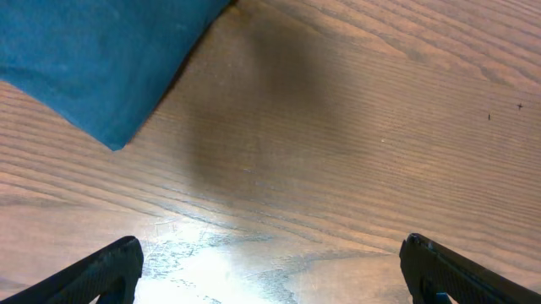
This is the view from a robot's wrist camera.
* **estimated depth of the surface at column 230, row 192 (centimetres):** 22
* **depth at the surface at column 164, row 190 (centimetres):** 21
* **distance between the surface at column 230, row 192 and the surface at column 345, row 154 (centimetres):** 10
* **the surface at column 144, row 161 observed depth (centimetres):** 21
* **estimated 3D distance, the surface at column 36, row 203 to the surface at column 402, row 232 (centimetres):** 29
